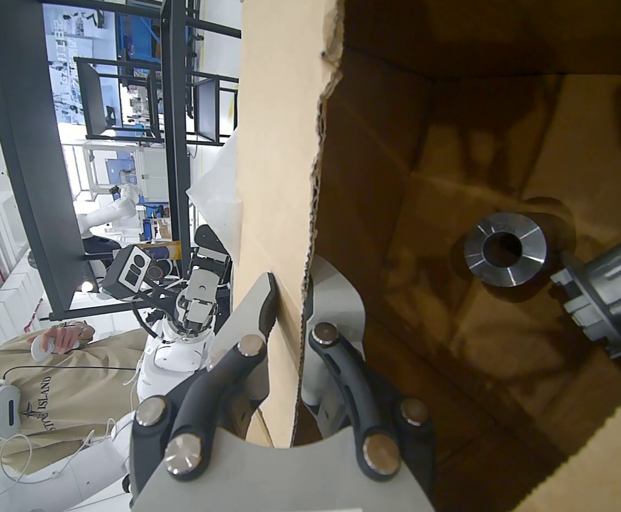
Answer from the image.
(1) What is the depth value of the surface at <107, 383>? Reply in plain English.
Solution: It's roughly 75.6 centimeters from the lens.
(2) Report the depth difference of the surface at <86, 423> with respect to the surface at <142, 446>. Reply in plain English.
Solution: 63.9 centimeters, approximately.
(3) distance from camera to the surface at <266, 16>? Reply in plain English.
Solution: 10.8 centimeters, roughly.
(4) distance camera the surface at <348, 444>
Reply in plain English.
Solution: Approximately 5.9 centimeters.
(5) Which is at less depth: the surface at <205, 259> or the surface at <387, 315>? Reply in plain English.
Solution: The surface at <387, 315> is the nearer one.
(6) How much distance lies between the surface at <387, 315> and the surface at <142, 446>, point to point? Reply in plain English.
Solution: They're about 26.6 centimeters apart.
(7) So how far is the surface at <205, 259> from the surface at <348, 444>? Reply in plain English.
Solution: It's about 33.6 centimeters.
